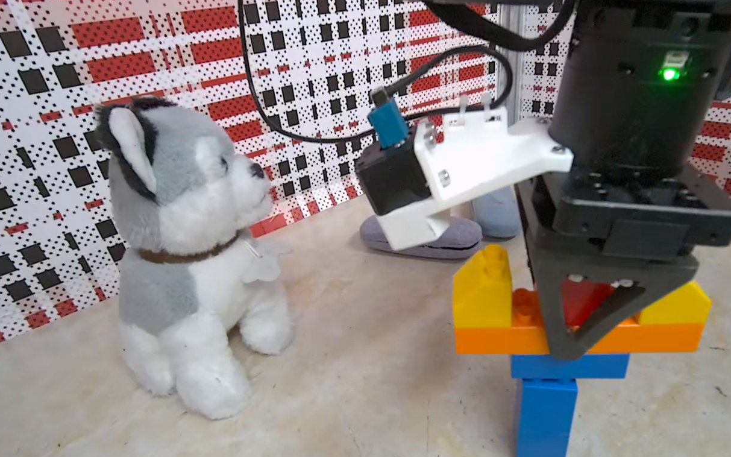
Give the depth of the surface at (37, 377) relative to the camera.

I'd say 0.420 metres.

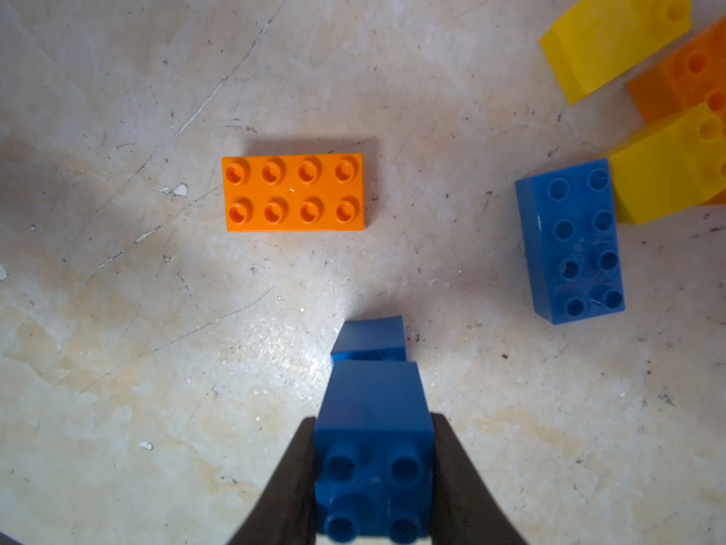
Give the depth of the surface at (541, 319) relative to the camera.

I'd say 0.159 metres.

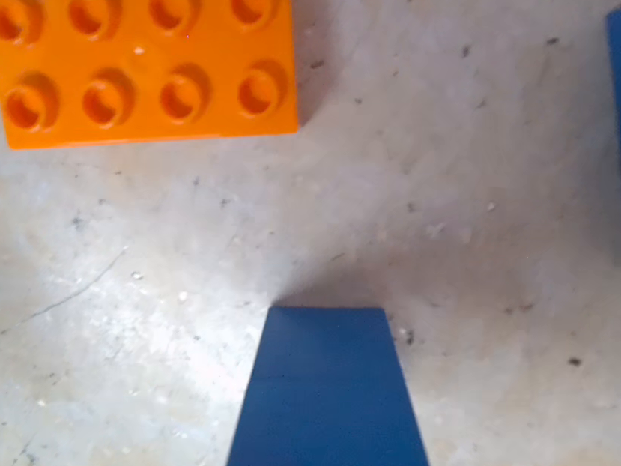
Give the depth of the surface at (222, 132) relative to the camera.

I'd say 0.114 metres.

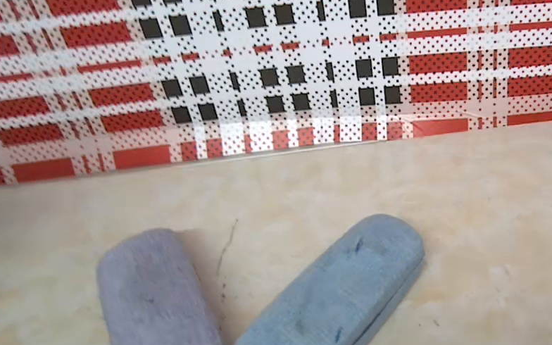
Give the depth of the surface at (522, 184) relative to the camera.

I'd say 0.434 metres.

